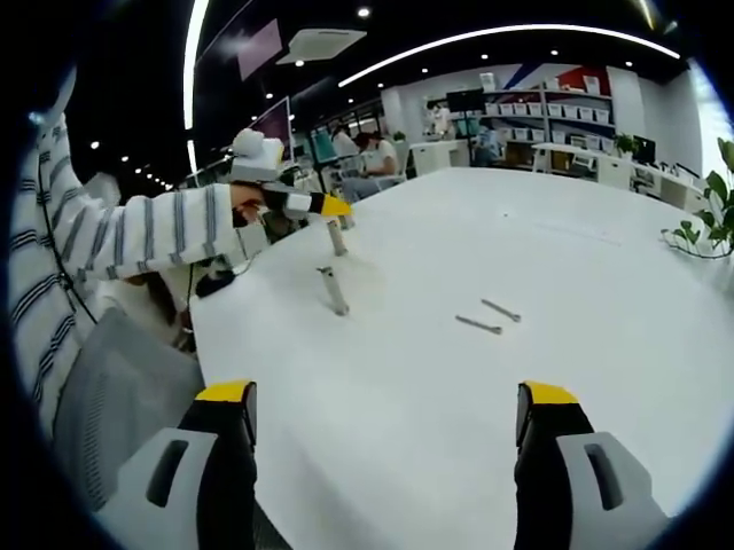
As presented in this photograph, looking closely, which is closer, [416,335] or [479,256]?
[416,335]

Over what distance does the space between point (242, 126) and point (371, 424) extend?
223.71 inches

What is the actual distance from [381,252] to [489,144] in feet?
13.545

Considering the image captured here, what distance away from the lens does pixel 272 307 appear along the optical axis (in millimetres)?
346

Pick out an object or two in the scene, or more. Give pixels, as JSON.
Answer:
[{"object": "striped sleeve", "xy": [126, 241]}]

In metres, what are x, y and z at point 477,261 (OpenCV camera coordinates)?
(0.144, -0.023, 0.334)

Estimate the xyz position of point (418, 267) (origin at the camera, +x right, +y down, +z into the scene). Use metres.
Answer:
(0.057, -0.015, 0.356)

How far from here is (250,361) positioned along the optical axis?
25.5 cm

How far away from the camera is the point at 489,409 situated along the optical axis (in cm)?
15.6

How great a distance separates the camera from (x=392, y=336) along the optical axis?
25.1 cm

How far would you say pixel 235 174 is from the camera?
0.854 feet

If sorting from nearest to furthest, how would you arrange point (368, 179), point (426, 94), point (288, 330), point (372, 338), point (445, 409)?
point (445, 409) → point (372, 338) → point (288, 330) → point (368, 179) → point (426, 94)

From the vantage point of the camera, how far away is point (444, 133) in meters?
3.756

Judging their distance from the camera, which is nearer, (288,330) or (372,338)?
(372,338)

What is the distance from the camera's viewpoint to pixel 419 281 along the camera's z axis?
0.325m

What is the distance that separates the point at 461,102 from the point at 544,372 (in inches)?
158.95

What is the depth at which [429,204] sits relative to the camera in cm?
60.4

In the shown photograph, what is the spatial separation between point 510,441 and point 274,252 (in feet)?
1.900
